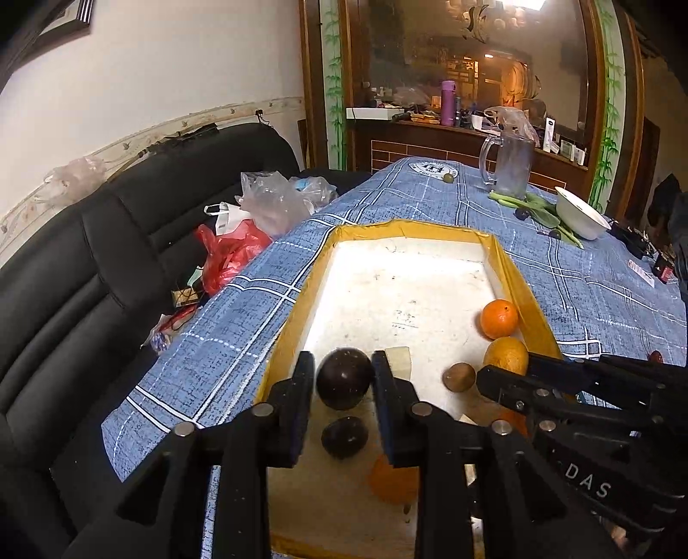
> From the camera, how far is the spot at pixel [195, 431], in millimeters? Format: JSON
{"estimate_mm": 61}
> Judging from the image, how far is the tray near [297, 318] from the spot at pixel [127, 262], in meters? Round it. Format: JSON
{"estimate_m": 0.72}
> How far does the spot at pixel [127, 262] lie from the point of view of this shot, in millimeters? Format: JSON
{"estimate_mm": 581}
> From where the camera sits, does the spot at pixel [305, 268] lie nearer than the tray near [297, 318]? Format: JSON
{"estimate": false}
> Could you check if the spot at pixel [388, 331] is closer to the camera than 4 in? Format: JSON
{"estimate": false}
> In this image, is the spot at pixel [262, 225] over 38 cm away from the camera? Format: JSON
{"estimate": true}
